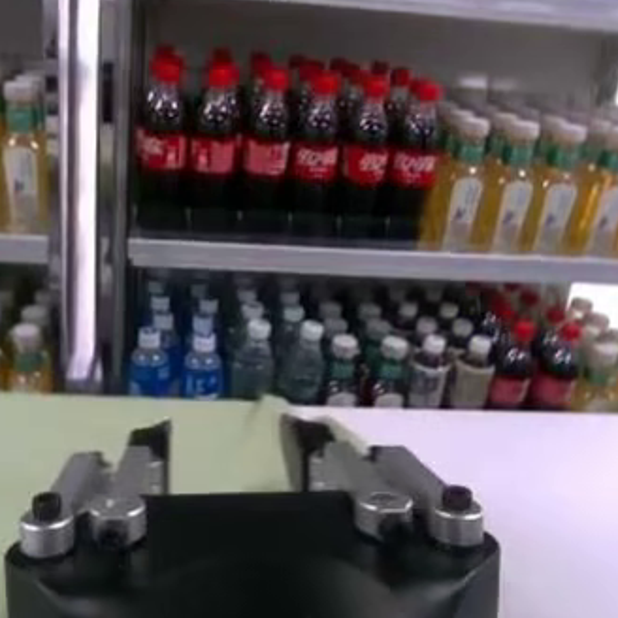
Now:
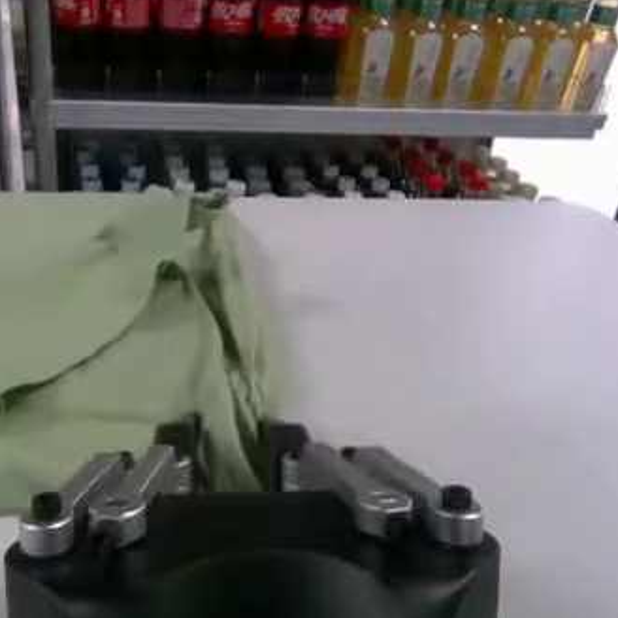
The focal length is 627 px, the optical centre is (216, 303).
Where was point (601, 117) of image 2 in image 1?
out of view
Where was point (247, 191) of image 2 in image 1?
[324, 335]
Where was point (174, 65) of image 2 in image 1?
[255, 207]
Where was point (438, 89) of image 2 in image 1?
[527, 235]
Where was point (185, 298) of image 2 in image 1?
hidden
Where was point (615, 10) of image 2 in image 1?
out of view
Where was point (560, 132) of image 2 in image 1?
out of view
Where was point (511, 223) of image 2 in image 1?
out of view
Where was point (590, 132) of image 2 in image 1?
out of view
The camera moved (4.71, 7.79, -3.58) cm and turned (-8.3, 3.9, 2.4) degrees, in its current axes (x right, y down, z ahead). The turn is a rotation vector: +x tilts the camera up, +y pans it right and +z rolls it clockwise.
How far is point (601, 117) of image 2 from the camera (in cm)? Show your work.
In image 1: out of view, so can't triangulate
Estimated depth ≈ 100.1 cm
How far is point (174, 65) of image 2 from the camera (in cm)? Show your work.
In image 1: (255, 207)
Lens distortion: small
Corrected for the turn = (255, 207) rotated by (8.3, -3.9, -2.4) degrees = (207, 111)
Shift in y = 111 - 65 = 46 px
Pixels from centre = 111 - 303 = -192 px
Depth = (focal length · move down - pixels from centre · move ahead) / shift = (627 · 7.79 - (-192) · (-3.58)) / 46 = (4884.33 - 687.36) / 46 = 4196.97 / 46 = 91.2 cm
